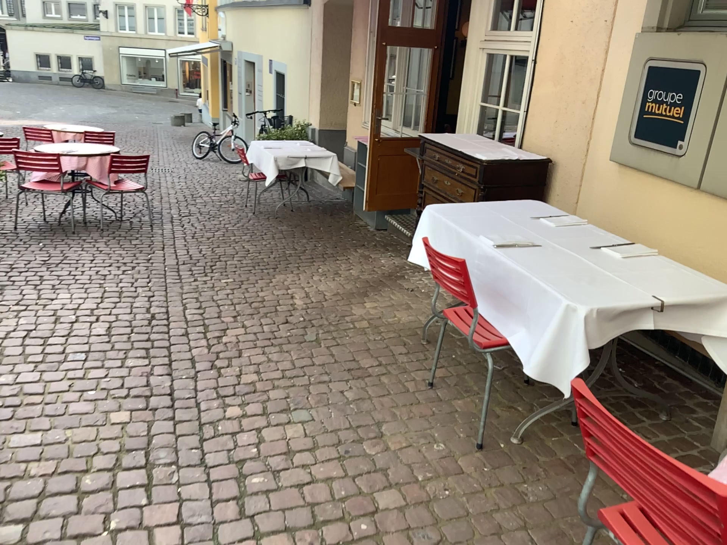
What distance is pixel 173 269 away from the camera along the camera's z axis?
15.4ft

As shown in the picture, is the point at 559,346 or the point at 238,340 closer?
the point at 559,346

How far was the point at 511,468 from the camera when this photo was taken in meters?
2.27

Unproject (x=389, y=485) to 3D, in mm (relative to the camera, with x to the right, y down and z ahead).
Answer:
(112, 755, 2160)

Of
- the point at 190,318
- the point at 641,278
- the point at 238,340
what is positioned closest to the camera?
the point at 641,278

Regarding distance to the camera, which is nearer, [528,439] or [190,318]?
[528,439]

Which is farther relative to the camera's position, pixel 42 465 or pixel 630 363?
pixel 630 363

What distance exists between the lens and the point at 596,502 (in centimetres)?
221

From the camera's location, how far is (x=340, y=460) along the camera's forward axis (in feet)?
7.57

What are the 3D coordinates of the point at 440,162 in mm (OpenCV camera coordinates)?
(620, -833, 4559)

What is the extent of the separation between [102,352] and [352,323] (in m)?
1.40

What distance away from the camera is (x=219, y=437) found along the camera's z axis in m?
2.45

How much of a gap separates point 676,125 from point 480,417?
179 cm

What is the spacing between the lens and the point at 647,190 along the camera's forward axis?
329 centimetres

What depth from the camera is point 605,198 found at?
12.0 ft

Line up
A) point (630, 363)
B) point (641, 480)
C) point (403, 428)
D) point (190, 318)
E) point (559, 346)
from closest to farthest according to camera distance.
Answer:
1. point (641, 480)
2. point (559, 346)
3. point (403, 428)
4. point (630, 363)
5. point (190, 318)

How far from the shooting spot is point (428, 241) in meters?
3.14

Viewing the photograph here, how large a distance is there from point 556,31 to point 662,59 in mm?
1131

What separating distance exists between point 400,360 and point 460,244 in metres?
0.72

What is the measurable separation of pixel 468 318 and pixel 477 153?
194 cm

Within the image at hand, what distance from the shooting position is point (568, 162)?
13.2ft

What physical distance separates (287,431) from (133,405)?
72cm

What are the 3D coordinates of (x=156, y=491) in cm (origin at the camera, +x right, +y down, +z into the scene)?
(-70, 76, 211)
